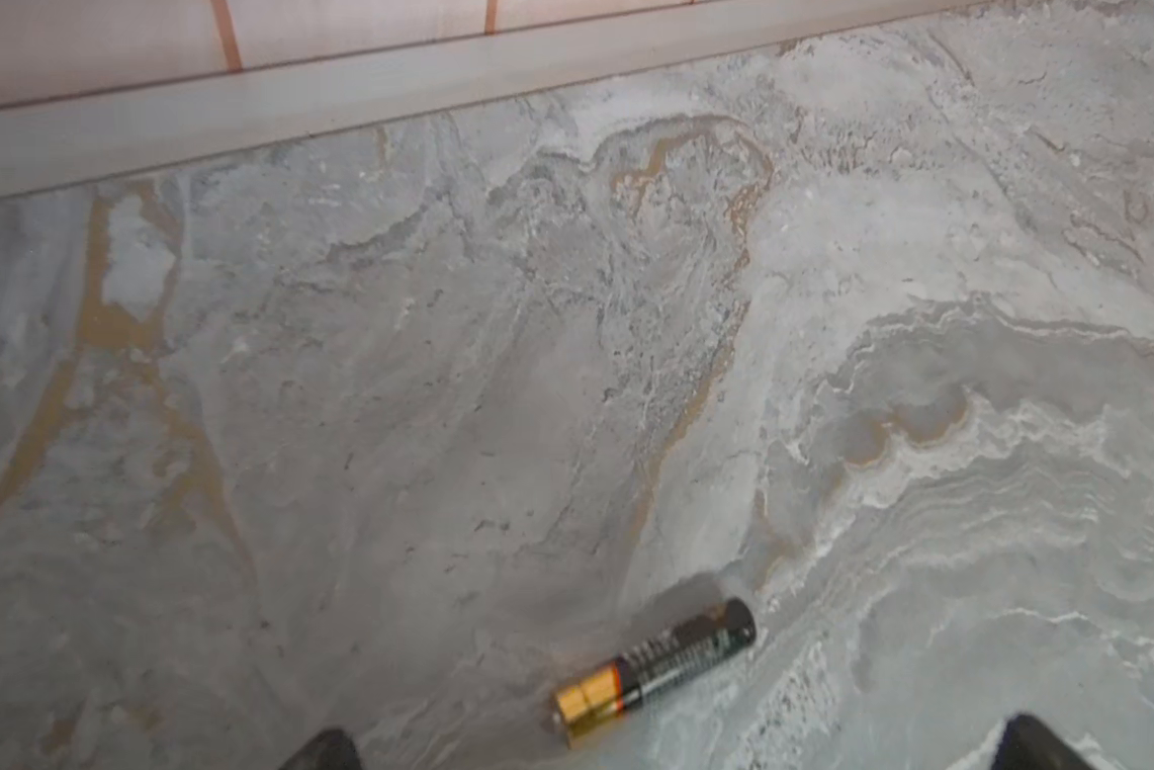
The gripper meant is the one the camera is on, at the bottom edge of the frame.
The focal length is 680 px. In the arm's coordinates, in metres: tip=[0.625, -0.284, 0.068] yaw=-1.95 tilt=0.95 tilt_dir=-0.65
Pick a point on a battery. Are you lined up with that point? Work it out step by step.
Battery: pixel (719, 633)
Where the gripper would land if lowered vertically: (590, 752)
Gap right in the image ≈ 0.026 m
Gap up in the image ≈ 0.020 m
Image right, in the arm's axes = (cos(yaw), sin(yaw)) = (cos(-1.95), sin(-1.95)) = (-0.370, -0.929)
Image up, in the arm's axes = (-sin(yaw), cos(yaw)) = (0.929, -0.370)
Move = gap right × image right + gap up × image up = 0.026 × (-0.370, -0.929) + 0.020 × (0.929, -0.370) = (0.009, -0.032) m
Target = tip + move = (0.625, -0.284) + (0.009, -0.032) = (0.634, -0.316) m
Distance to move = √(0.009² + (-0.032)²) = 0.033 m
Lined up (within 0.02 m)? 0.033 ≥ 0.02, so no
